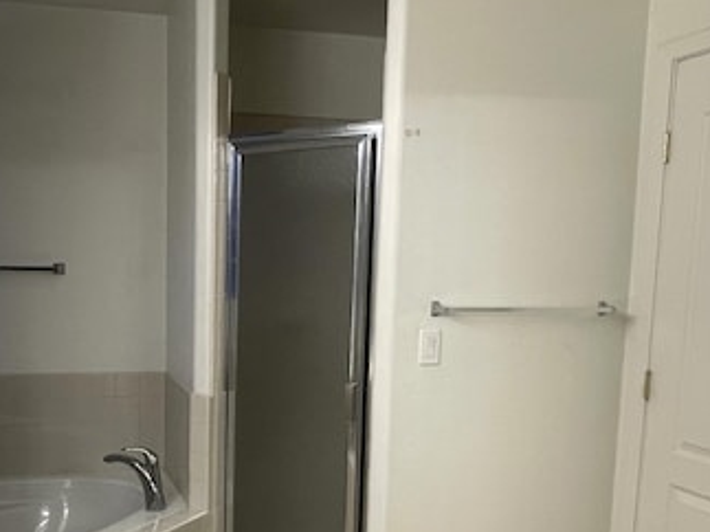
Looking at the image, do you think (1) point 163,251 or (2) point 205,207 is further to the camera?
(1) point 163,251

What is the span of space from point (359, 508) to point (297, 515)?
0.27m

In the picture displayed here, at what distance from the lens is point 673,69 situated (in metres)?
2.64

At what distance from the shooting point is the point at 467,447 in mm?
2535

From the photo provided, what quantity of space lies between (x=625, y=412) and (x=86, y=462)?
6.91ft

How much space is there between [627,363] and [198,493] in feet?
4.99

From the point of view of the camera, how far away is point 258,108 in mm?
3442

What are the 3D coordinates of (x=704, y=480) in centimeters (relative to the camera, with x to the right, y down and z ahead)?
(102, 65, 242)

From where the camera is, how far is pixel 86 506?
3.02m

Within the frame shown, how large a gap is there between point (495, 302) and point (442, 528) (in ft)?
2.47

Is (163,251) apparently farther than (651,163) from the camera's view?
Yes

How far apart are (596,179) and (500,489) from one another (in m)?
1.04

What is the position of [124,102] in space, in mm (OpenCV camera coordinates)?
(-966, -681, 3204)

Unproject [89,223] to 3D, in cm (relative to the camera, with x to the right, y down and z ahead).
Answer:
(-111, -18, 314)

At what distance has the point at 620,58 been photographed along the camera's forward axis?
270 cm

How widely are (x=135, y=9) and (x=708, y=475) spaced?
2664 millimetres

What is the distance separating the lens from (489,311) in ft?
8.24

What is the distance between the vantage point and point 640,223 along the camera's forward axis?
2.70 meters

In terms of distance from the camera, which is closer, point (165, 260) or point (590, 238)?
point (590, 238)

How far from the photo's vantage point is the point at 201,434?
105 inches

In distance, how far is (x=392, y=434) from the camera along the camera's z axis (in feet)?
8.03
